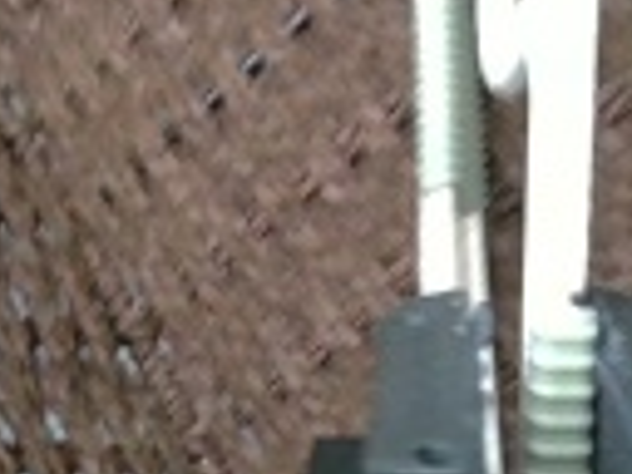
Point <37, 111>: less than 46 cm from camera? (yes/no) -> Yes.
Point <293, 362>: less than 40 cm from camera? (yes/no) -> Yes.
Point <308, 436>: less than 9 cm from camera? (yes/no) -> No.
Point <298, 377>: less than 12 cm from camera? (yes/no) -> No.
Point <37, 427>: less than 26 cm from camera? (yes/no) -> Yes.
